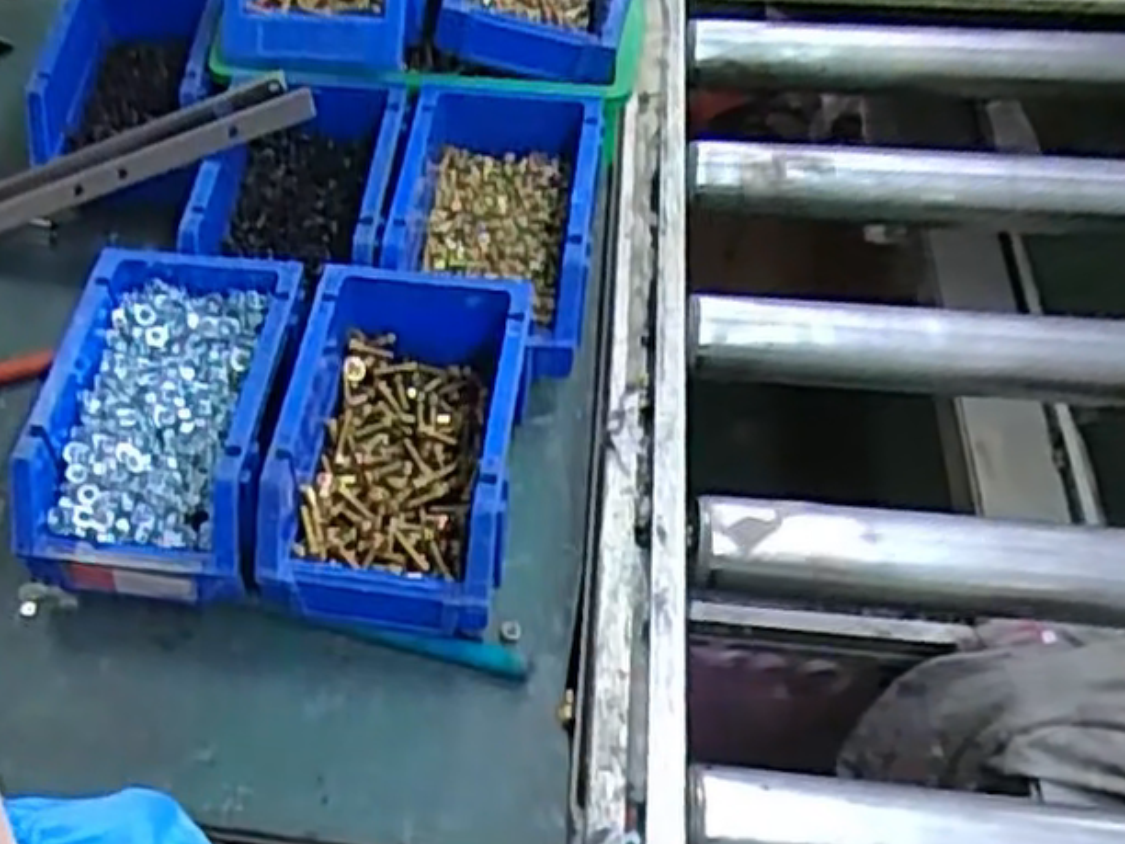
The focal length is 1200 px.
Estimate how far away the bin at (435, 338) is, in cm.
54.7
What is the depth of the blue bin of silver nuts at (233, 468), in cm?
56.3
